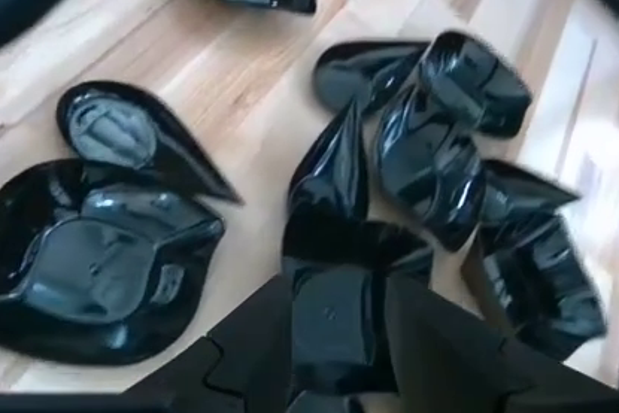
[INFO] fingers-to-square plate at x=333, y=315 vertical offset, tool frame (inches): down 3.2
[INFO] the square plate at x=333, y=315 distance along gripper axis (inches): 4.9
